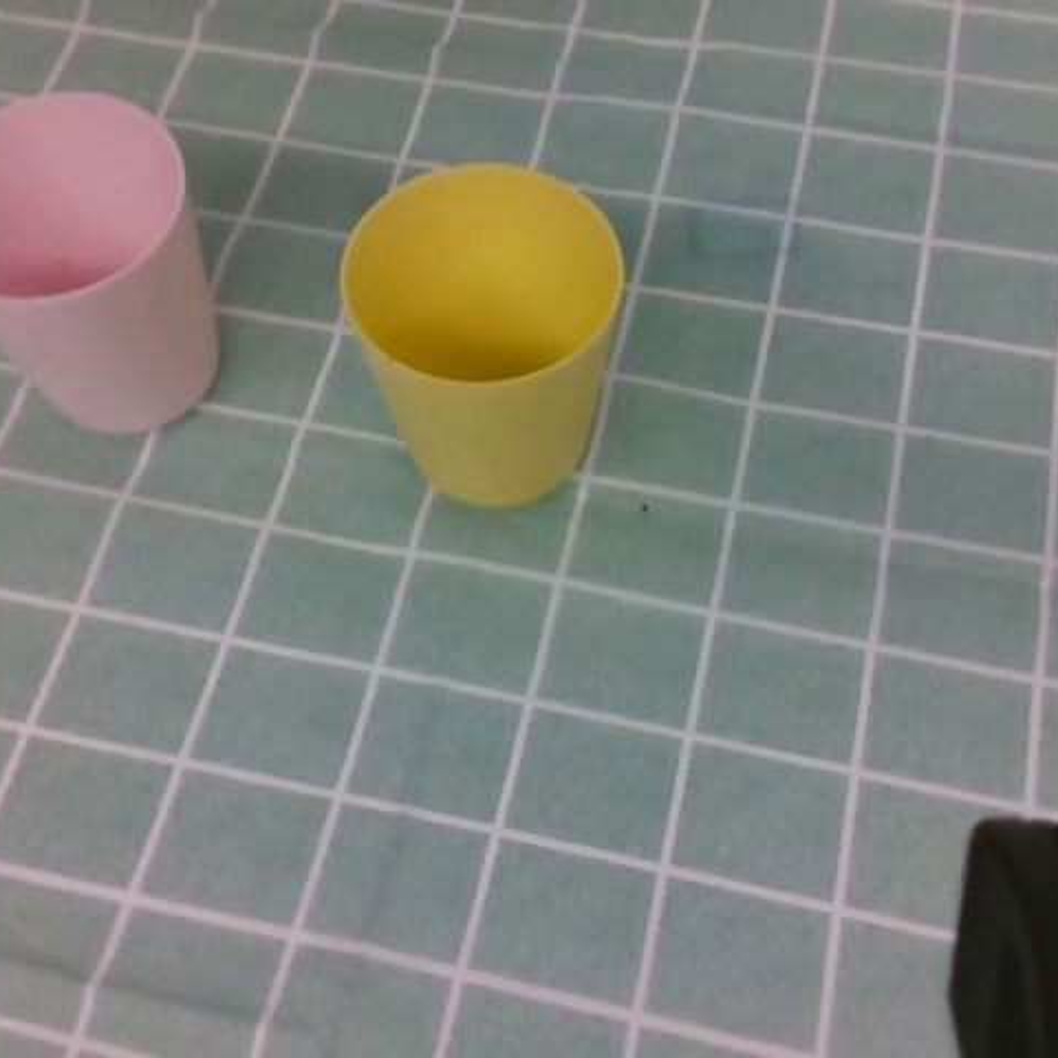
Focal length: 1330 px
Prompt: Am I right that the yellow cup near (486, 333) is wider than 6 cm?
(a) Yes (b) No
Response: a

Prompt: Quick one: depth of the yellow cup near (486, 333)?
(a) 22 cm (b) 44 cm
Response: b

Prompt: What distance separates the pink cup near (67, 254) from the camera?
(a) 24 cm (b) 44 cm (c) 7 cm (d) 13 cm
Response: b

